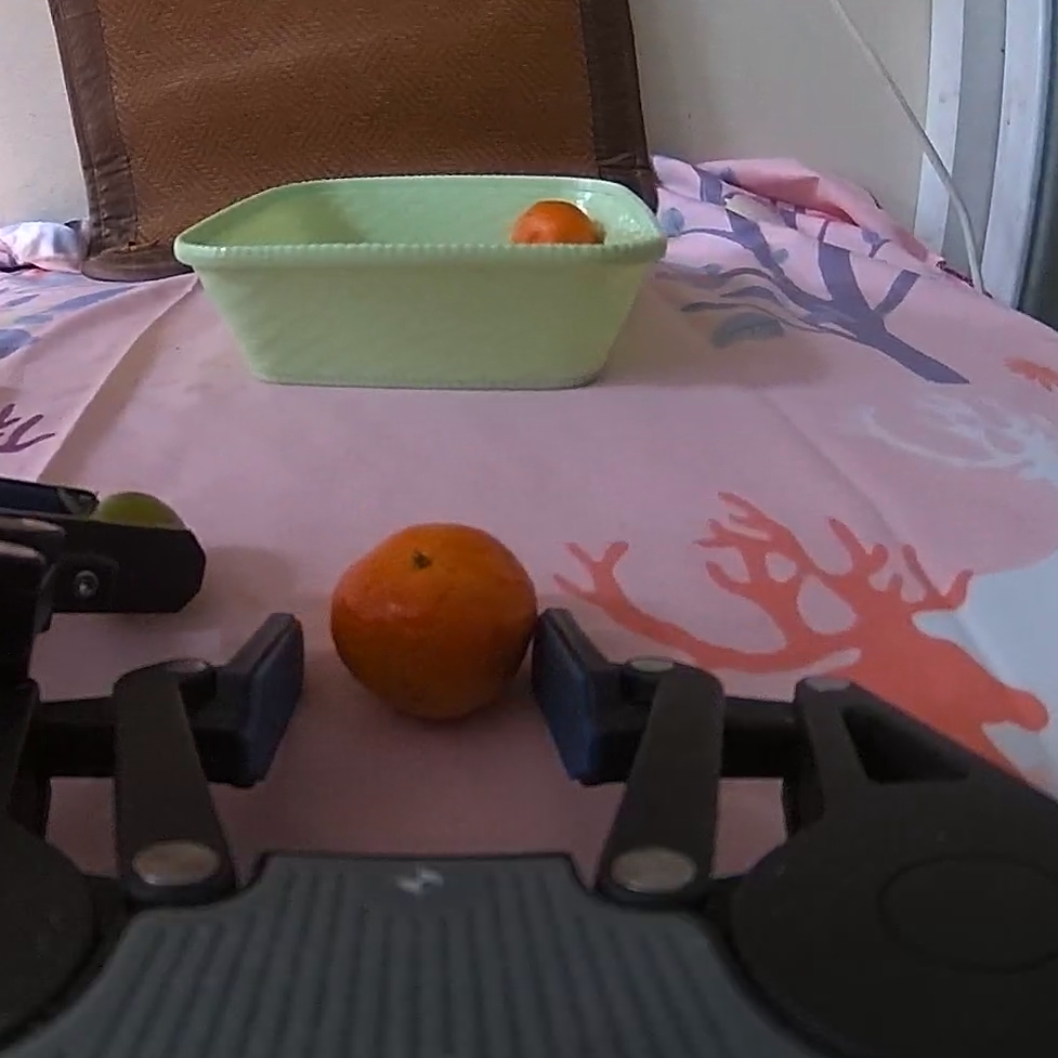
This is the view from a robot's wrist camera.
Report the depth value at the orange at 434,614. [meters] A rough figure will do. ~0.12 meters
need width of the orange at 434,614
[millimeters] ~33 millimeters
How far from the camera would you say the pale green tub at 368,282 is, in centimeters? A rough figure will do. ~25 centimeters
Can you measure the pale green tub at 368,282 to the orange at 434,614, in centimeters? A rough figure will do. ~15 centimeters
